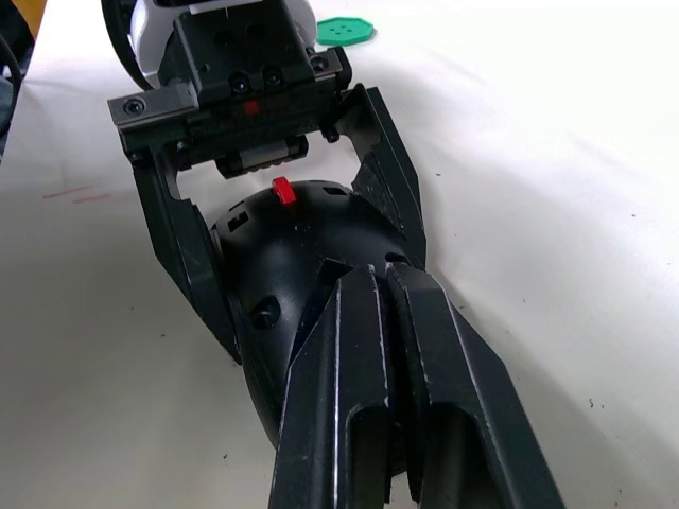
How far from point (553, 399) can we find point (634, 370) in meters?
0.029

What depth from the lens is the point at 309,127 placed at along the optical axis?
15.7 centimetres

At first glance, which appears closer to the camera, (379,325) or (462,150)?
(379,325)

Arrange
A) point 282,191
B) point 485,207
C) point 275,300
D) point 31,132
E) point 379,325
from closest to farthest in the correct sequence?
point 379,325 → point 275,300 → point 282,191 → point 485,207 → point 31,132

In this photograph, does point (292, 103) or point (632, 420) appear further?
point (292, 103)

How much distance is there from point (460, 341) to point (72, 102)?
281mm

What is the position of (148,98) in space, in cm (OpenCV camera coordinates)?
(-5.8, -4.6, 12.5)

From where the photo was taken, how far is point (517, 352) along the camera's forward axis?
0.423ft

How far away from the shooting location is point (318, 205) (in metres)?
0.135

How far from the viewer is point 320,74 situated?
0.137 m

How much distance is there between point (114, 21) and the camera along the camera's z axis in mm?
137

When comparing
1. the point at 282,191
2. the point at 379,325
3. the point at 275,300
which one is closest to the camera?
the point at 379,325

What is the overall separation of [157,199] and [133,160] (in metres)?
0.015

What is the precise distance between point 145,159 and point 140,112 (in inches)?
0.53

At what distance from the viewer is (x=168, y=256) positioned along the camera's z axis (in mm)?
116

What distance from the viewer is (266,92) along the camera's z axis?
5.12 inches

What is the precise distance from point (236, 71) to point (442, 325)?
0.326ft

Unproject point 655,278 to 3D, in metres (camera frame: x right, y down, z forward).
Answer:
(0.113, 0.010, 0.148)

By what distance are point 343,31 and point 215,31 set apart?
20.0 cm

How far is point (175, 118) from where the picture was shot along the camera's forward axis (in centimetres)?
12.4

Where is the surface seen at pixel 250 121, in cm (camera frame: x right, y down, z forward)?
(-3.0, -4.3, 13.9)

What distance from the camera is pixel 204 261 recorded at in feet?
0.381

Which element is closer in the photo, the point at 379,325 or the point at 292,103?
the point at 379,325
